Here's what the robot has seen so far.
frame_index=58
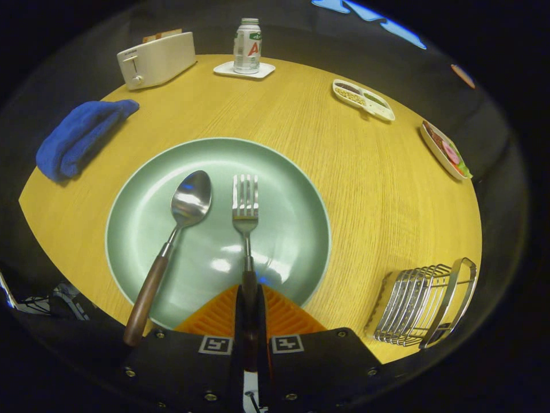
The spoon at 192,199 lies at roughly sixteen centimetres from the camera.
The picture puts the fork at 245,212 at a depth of seventeen centimetres.
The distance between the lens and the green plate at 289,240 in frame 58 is sixteen centimetres.
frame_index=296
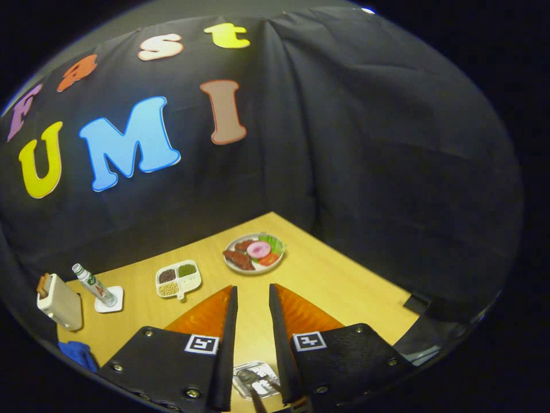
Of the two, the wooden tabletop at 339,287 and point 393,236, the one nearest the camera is the wooden tabletop at 339,287.
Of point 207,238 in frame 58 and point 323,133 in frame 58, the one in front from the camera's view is point 207,238 in frame 58.
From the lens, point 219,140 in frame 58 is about seventeen centimetres away.
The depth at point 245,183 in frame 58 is eighteen centimetres.
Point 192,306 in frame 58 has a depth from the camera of thirteen centimetres.
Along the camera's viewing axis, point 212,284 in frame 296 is forty-six centimetres out.
